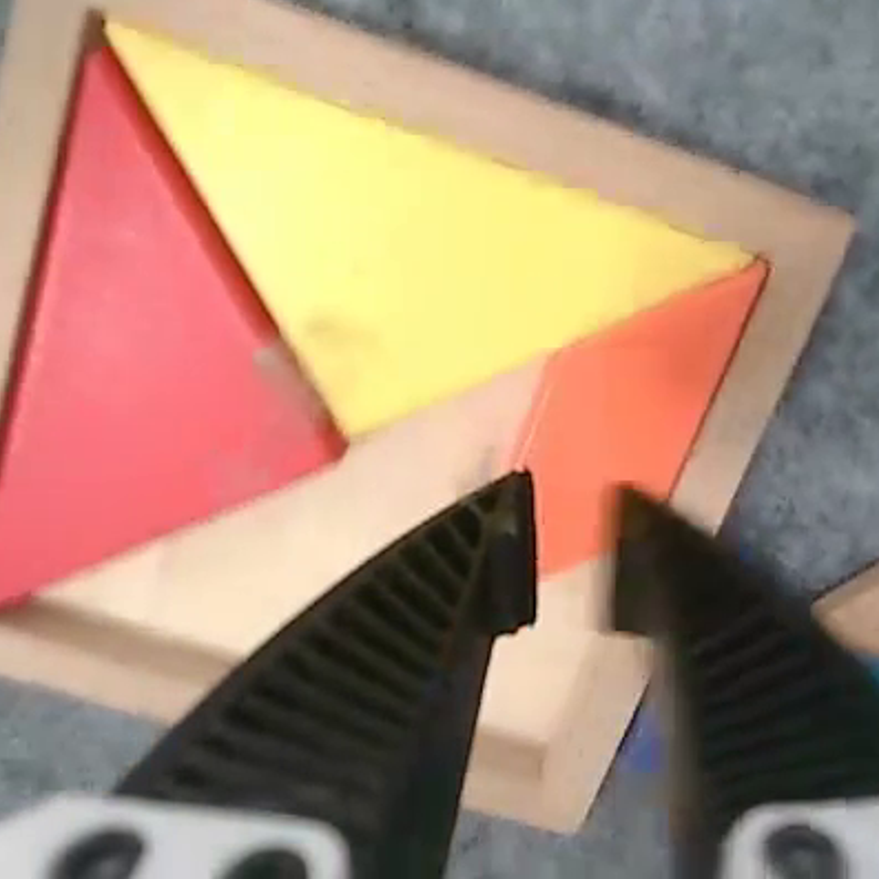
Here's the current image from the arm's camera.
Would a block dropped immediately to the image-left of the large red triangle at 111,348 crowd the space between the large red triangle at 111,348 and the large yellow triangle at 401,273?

No

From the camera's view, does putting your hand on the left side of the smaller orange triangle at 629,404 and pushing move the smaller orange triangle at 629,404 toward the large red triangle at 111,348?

No

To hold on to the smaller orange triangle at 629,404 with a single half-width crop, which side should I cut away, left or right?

Left

